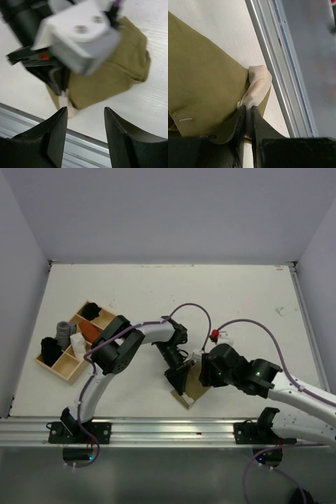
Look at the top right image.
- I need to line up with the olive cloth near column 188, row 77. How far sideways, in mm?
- Estimate: 49 mm left.
